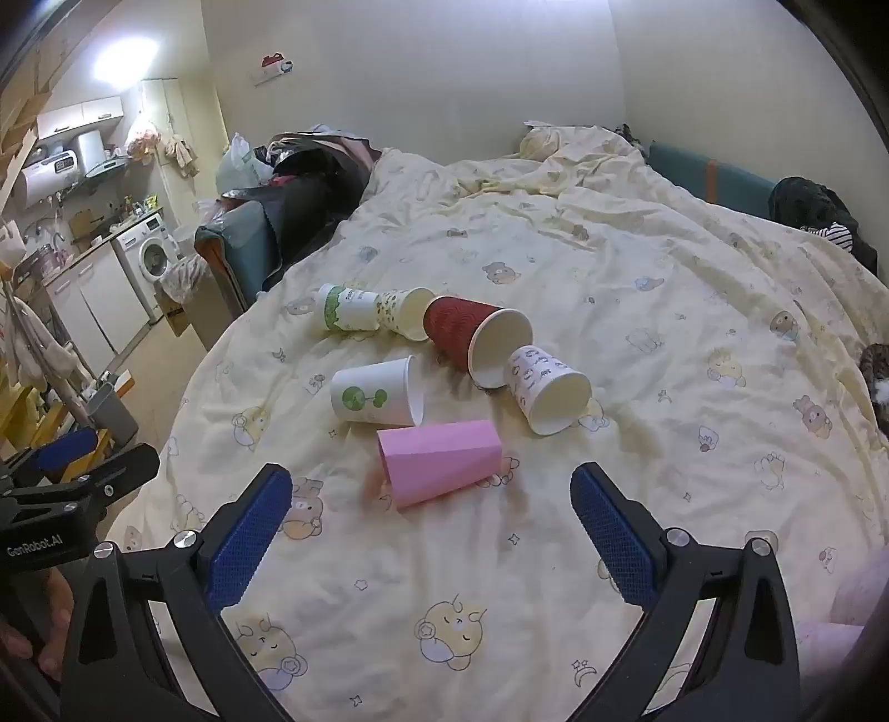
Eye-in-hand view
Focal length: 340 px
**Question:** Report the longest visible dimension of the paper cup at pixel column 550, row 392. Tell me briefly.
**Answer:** I make the paper cup at pixel column 550, row 392 about 88 mm.

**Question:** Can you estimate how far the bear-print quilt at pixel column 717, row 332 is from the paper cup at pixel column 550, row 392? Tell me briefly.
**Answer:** Best guess: 304 mm.

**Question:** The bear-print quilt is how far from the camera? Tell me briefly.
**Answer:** Its depth is about 345 mm.

